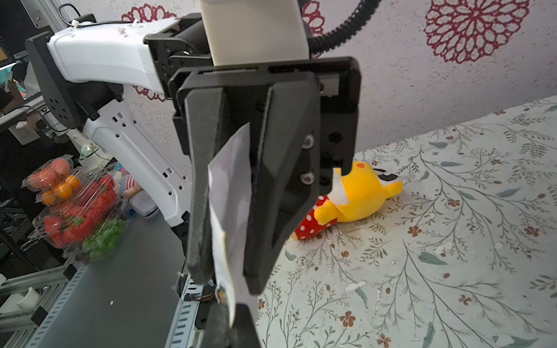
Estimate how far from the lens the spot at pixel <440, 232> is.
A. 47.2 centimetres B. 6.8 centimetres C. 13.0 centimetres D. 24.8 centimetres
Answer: A
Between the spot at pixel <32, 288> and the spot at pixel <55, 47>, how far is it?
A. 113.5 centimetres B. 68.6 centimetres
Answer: B
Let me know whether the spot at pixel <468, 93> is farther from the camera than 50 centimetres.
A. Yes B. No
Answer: A
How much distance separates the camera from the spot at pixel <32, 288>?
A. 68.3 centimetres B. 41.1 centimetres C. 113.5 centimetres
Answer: A
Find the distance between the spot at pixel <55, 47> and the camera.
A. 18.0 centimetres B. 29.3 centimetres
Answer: B
